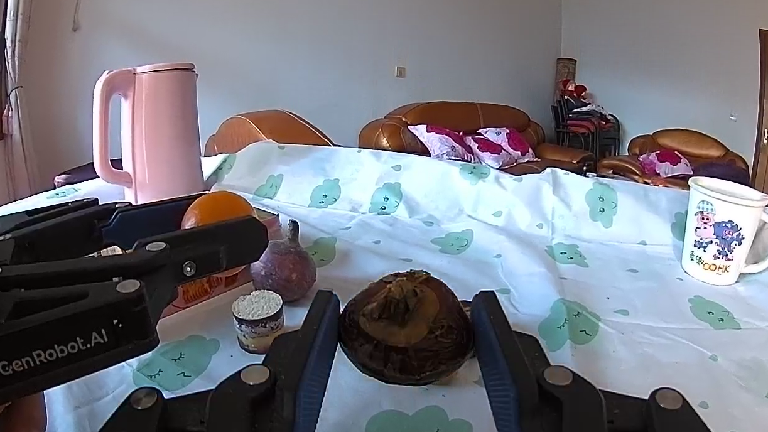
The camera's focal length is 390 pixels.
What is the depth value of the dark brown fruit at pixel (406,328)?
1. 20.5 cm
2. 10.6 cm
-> 2. 10.6 cm
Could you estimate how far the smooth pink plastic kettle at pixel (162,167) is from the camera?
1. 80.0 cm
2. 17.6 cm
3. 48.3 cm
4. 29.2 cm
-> 3. 48.3 cm
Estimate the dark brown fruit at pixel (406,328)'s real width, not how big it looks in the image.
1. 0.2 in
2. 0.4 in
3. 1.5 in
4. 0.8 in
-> 3. 1.5 in
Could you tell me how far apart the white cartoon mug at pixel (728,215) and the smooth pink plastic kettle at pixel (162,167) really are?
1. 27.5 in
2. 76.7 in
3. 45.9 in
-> 1. 27.5 in
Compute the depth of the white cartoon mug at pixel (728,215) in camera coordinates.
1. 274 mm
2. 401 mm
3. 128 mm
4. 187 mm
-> 1. 274 mm
